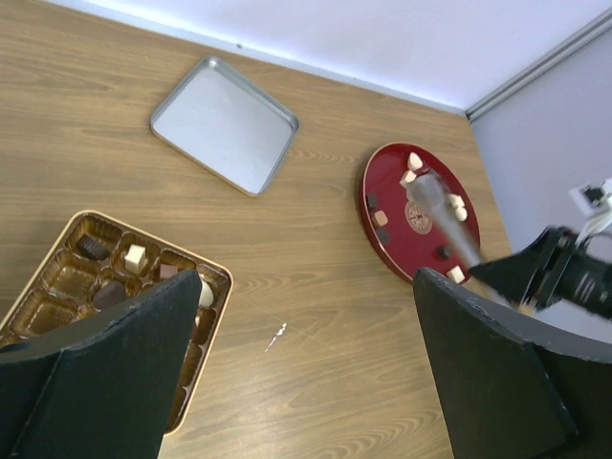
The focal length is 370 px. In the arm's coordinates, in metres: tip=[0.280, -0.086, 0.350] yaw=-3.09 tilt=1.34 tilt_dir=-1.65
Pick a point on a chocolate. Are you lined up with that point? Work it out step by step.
Chocolate: at (92, 249)
Where the gripper would land if lowered vertically: (163, 356)
Error right in the image ≈ -0.093 m
Error up in the image ≈ 0.102 m
Image right, in the arm's axes = (cos(yaw), sin(yaw)) = (cos(-3.09), sin(-3.09)) = (-0.999, -0.052)
Image up, in the arm's axes = (-sin(yaw), cos(yaw)) = (0.052, -0.999)
Move = error right × image right + error up × image up = -0.093 × (-0.999, -0.052) + 0.102 × (0.052, -0.999) = (0.098, -0.097) m
Target = tip + move = (0.280, -0.086) + (0.098, -0.097) = (0.378, -0.183) m
Distance to move = √(0.098² + (-0.097)²) = 0.138 m
Lined up (within 0.02 m)? 0.138 ≥ 0.02, so no
